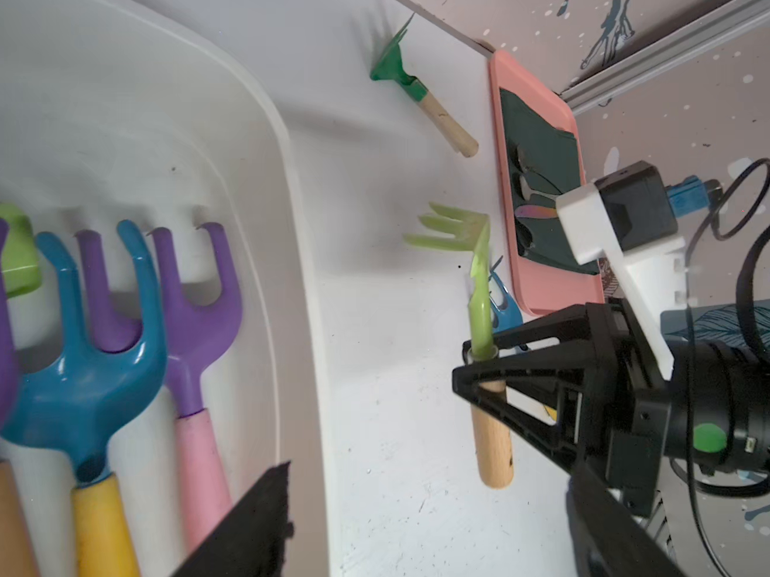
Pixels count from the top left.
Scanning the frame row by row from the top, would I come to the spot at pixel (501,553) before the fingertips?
no
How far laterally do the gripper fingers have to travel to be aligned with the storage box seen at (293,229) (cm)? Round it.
left by 7 centimeters
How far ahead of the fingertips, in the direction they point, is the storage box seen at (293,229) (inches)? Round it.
about 6 inches
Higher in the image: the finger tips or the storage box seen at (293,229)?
the storage box seen at (293,229)
